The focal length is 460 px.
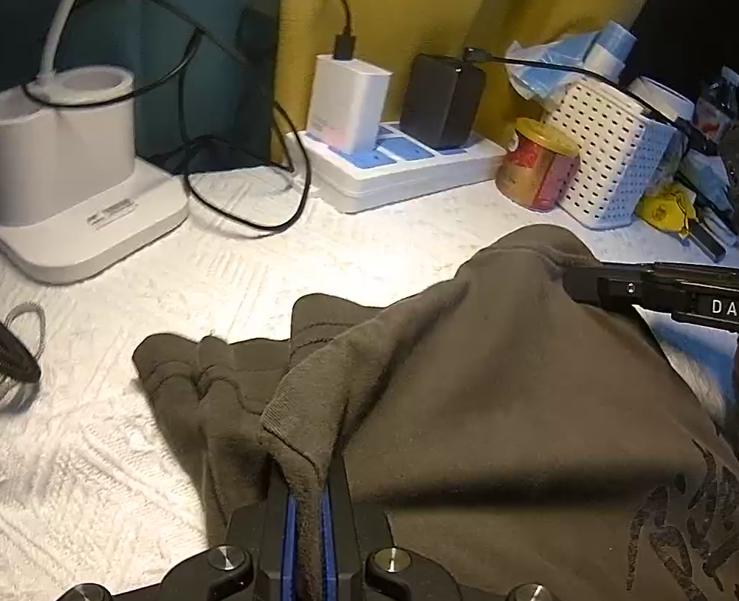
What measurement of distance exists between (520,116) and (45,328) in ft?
1.316

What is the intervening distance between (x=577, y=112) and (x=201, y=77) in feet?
0.964

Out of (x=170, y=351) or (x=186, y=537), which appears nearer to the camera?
(x=186, y=537)

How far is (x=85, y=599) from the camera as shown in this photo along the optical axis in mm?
51

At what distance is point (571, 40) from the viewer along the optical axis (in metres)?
0.322

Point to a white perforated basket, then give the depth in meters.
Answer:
(607, 161), 0.328 meters

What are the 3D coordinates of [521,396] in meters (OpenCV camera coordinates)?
(0.060, 0.036, 0.167)

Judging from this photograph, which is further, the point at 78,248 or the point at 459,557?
the point at 78,248

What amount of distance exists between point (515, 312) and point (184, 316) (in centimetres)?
14.2

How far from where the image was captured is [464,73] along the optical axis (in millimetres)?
287

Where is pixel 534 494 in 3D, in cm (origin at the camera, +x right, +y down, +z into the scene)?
(5.8, 6.4, 13.8)

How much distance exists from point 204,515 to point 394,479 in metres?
0.060

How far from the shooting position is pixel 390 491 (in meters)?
0.125

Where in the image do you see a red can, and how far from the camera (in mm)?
(537, 164), 333 mm

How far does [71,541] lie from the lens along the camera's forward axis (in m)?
0.100

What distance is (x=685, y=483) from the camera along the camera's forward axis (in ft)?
0.517

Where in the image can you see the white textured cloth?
(32, 487)

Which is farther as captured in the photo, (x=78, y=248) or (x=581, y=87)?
(x=581, y=87)

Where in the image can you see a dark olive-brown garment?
(503, 426)

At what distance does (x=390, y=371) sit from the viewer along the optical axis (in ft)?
0.491

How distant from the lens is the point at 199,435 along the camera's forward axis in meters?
0.128
